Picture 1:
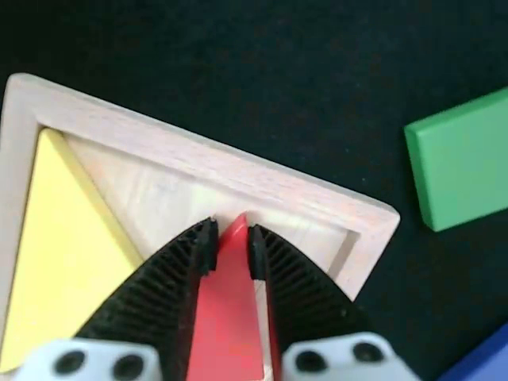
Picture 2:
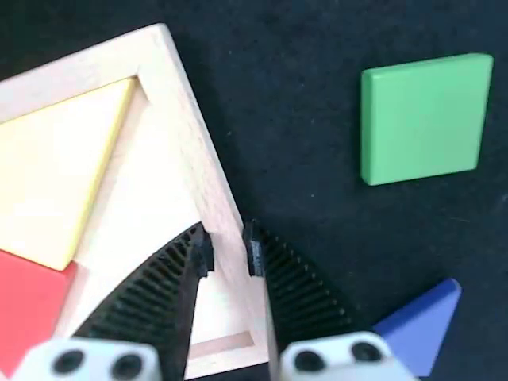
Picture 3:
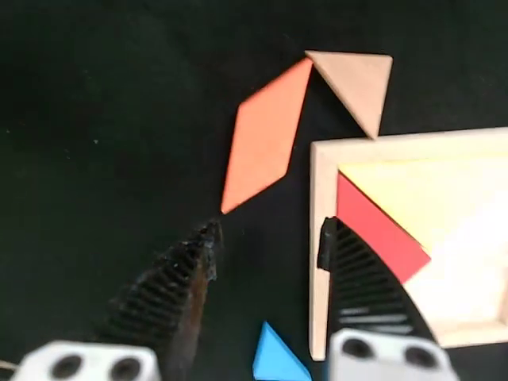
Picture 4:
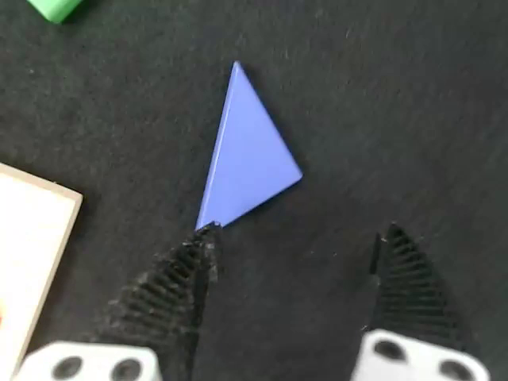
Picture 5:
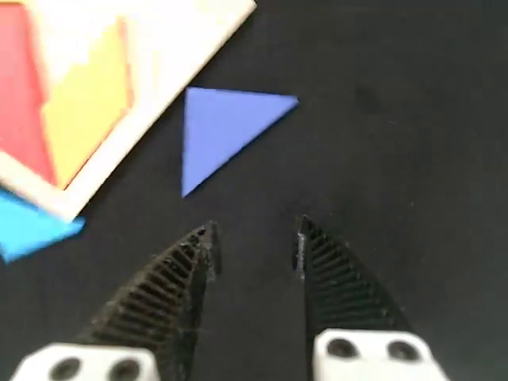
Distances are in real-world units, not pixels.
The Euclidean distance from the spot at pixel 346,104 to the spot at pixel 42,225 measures 15.6 centimeters.
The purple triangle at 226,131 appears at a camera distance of 17.1 centimeters.
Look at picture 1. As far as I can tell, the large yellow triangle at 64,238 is 12.1 centimeters from the camera.
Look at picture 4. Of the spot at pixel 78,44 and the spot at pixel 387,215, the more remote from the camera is the spot at pixel 387,215.
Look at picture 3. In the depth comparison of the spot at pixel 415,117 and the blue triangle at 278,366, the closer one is the spot at pixel 415,117.
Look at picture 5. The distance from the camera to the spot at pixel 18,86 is 14.8 centimeters.
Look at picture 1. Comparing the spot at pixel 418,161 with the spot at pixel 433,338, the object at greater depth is the spot at pixel 433,338.
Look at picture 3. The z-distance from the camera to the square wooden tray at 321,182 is 17.4 centimeters.
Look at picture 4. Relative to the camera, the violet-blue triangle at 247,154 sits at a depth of 13.5 centimeters.
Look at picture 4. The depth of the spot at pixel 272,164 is 13.8 centimeters.
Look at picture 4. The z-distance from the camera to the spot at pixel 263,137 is 13.5 centimeters.
